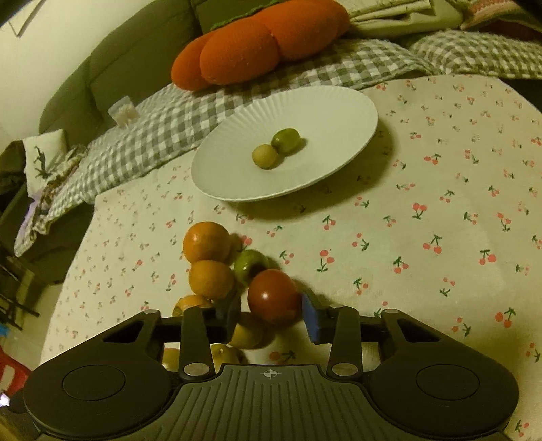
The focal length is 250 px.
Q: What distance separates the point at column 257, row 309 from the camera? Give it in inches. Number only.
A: 5.3
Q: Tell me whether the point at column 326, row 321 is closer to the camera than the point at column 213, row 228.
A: Yes.
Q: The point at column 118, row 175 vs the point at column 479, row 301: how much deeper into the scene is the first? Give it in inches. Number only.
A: 12.4
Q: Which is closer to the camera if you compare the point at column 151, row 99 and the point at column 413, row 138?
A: point at column 413, row 138
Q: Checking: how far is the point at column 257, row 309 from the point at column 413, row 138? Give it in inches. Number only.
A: 9.0
